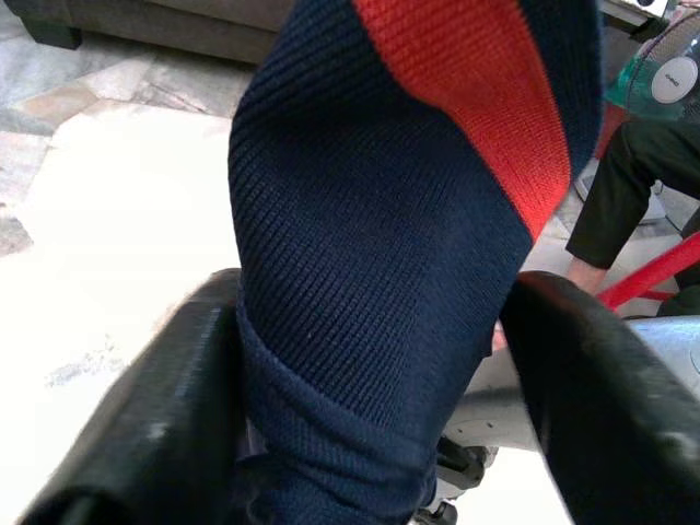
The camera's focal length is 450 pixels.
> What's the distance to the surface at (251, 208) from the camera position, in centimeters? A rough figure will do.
~6 centimeters.
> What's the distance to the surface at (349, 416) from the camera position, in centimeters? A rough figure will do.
~7 centimeters.
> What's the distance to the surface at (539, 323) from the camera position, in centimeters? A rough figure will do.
~8 centimeters.
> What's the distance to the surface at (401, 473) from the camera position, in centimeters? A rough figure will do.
~7 centimeters.
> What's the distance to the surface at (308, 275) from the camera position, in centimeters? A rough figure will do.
~7 centimeters.
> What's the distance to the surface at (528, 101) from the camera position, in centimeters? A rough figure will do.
~7 centimeters.
